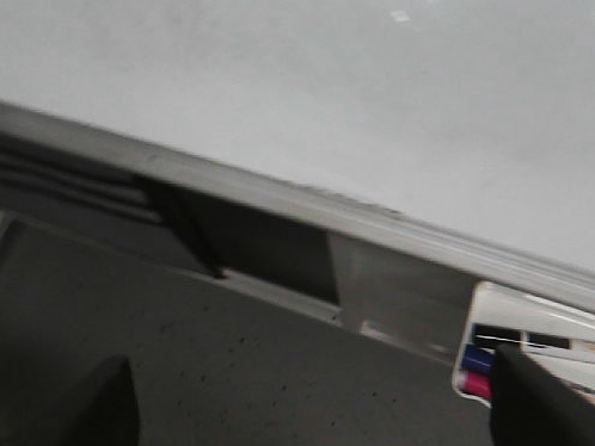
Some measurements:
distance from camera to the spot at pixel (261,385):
1076 mm
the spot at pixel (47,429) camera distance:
85 mm
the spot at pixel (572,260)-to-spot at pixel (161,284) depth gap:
917 mm
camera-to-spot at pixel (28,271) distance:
1224 mm
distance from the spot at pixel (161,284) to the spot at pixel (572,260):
1004 mm
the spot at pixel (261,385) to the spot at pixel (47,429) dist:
1028 mm
